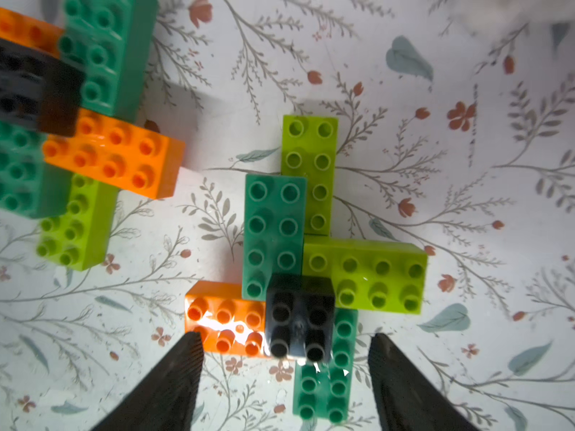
end effector advance needed to reach the black lego brick at 23,87 = 2 in
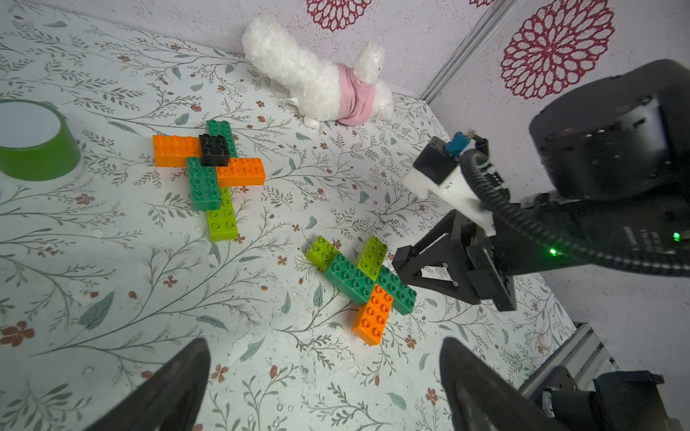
end effector advance needed to reach the lime green studded brick at 370,261 = 8 in
